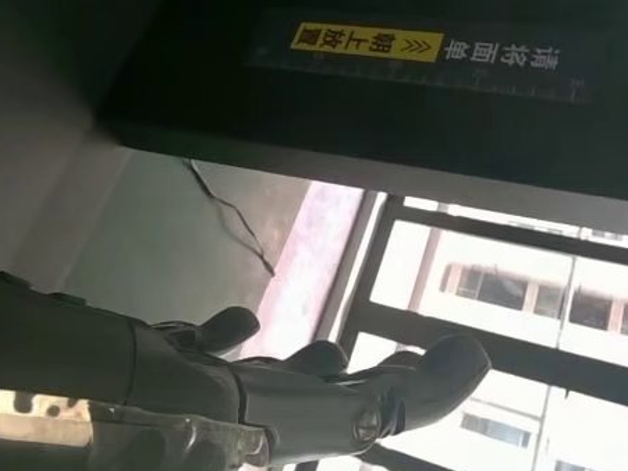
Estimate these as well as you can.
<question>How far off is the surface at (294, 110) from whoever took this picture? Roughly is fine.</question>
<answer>31 cm</answer>
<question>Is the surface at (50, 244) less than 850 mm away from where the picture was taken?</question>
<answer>yes</answer>
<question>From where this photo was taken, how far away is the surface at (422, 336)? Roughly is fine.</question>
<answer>200 cm</answer>
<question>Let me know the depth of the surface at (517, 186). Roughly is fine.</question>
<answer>26 cm</answer>
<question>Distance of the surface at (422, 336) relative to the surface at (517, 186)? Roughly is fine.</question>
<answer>179 cm</answer>
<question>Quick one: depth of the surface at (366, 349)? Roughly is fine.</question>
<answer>205 cm</answer>
